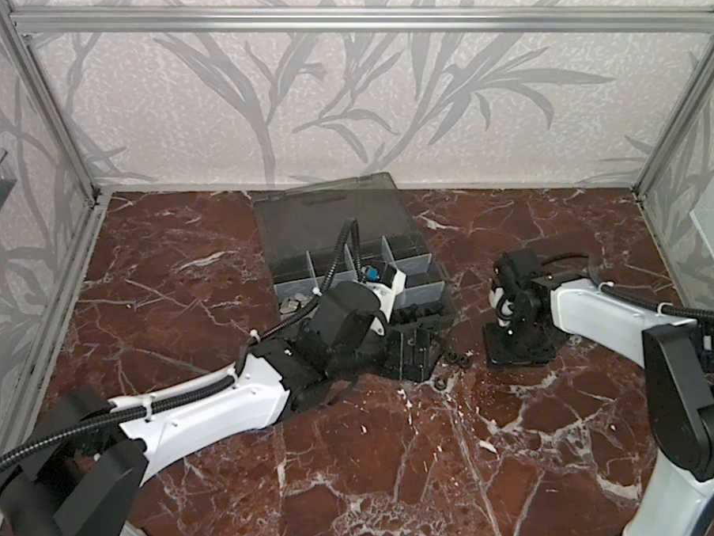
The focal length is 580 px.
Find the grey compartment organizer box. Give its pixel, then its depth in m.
(299, 256), 1.055 m
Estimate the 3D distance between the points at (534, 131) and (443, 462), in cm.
67.9
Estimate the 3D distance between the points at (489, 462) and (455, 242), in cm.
43.1
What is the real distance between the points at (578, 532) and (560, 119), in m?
0.75
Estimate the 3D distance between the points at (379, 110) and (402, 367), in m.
0.58
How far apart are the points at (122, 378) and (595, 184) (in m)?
1.02
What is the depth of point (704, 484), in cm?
53.4
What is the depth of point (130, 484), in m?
0.44
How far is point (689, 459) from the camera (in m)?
0.51
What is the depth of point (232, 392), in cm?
55.3
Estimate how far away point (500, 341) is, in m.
0.90
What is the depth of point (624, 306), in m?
0.62
